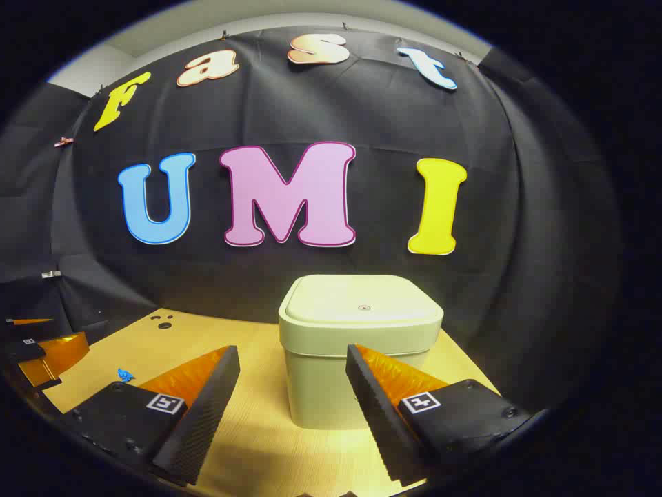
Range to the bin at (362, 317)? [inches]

roughly 8.4 in

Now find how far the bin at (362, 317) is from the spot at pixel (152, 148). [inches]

roughly 30.0 in

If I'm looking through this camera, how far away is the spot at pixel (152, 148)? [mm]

roughly 455 mm

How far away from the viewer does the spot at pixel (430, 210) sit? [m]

roughly 0.542 m

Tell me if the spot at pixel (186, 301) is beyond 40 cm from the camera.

yes

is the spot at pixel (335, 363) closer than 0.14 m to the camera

no

